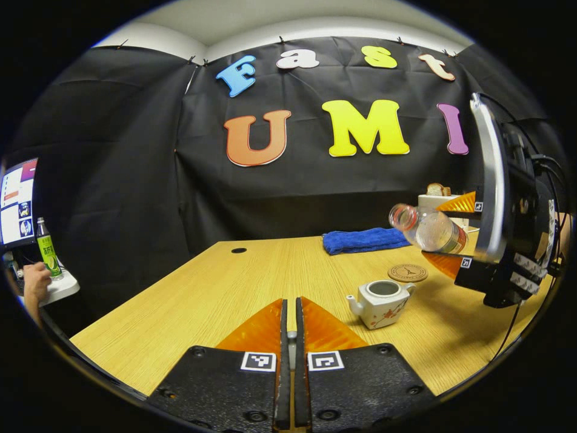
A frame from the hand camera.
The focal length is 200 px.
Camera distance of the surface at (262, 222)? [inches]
31.4
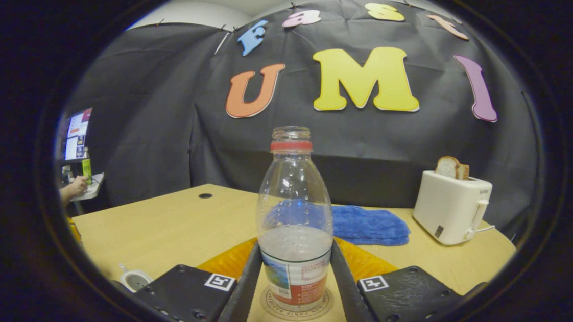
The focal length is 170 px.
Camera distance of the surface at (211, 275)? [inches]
2.4
